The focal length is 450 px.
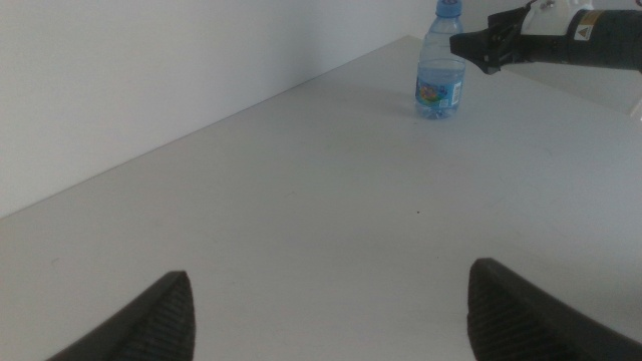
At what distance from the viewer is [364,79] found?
2.526 feet

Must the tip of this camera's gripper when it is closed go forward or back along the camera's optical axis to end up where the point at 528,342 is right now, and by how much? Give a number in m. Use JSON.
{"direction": "back", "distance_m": 0.030}

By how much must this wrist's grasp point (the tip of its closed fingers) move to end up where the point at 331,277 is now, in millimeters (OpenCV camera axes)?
(7, 67, 342)

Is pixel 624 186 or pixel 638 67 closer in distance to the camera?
pixel 638 67

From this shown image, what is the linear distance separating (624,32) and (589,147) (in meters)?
0.257

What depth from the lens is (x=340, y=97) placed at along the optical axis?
72.6 centimetres

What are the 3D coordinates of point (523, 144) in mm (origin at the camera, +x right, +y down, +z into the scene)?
(272, -48, 613)

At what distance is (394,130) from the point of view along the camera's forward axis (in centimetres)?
64.7

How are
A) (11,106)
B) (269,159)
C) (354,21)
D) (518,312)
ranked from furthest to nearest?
(354,21) > (269,159) > (11,106) > (518,312)

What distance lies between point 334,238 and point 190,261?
15.7 centimetres

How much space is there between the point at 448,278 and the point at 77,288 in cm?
37.6

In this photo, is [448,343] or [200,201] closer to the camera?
[448,343]

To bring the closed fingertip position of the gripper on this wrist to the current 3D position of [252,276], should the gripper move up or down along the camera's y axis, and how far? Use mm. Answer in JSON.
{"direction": "down", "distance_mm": 67}

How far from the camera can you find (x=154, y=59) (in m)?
0.569

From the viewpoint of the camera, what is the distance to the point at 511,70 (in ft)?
2.579

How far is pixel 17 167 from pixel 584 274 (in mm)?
619

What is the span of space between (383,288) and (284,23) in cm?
42.4

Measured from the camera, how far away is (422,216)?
1.699 ft

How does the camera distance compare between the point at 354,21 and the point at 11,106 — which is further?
the point at 354,21

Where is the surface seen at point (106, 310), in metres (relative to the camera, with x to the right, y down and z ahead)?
(-0.210, 0.127, 0.448)

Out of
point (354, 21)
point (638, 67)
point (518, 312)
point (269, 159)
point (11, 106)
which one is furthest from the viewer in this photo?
point (354, 21)

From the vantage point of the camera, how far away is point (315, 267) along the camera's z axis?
472mm

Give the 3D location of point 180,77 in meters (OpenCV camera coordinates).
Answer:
(-0.187, -0.137, 0.606)

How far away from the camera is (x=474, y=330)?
0.378 ft

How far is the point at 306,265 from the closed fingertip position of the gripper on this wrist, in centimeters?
35.9

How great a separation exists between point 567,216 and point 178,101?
0.505m

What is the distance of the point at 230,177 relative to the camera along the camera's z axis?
584 millimetres
